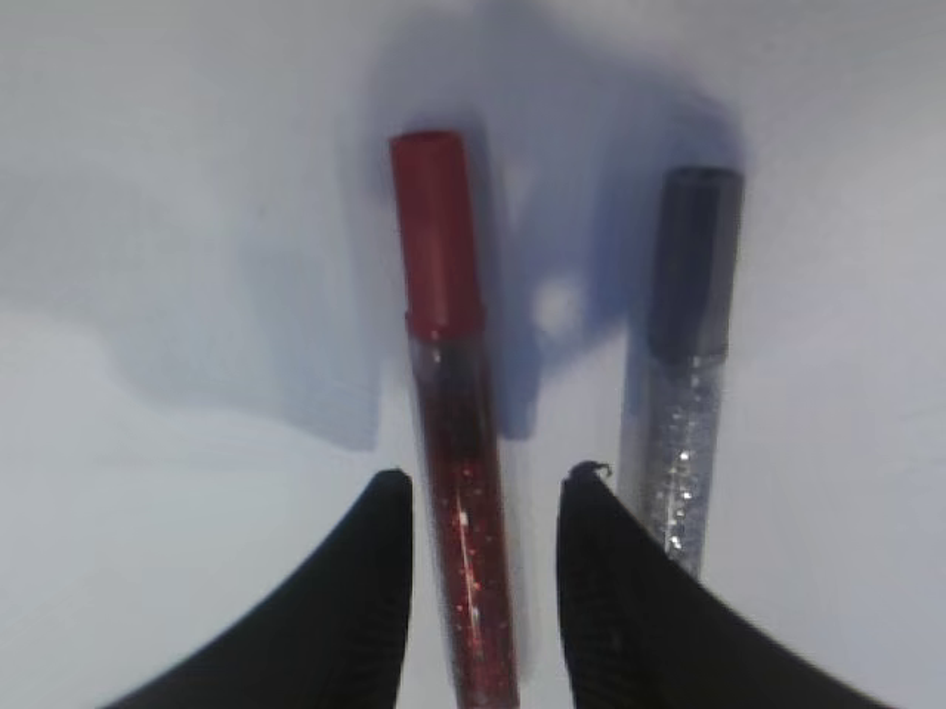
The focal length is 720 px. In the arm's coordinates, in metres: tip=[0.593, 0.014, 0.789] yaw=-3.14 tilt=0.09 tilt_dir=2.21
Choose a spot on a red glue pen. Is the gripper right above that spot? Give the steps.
Red glue pen: at (447, 415)
Spot straight below the gripper: (483, 471)
Error right in the image ~ -0.006 m
Error up in the image ~ 0.012 m
Image right, in the arm's axes = (cos(yaw), sin(yaw)) = (cos(-3.14), sin(-3.14)) = (-1.000, -0.002)
Image up, in the arm's axes = (-sin(yaw), cos(yaw)) = (0.002, -1.000)
Move = error right * image right + error up * image up = -0.006 * (-1.000, -0.002) + 0.012 * (0.002, -1.000) = (0.006, -0.012) m
Target = tip + move = (0.593, 0.014) + (0.006, -0.012) = (0.599, 0.002) m
Length of the move = sqrt(0.006**2 + (-0.012)**2) = 0.013 m
Lined up (within 0.02 m)? 0.013 < 0.02, so yes
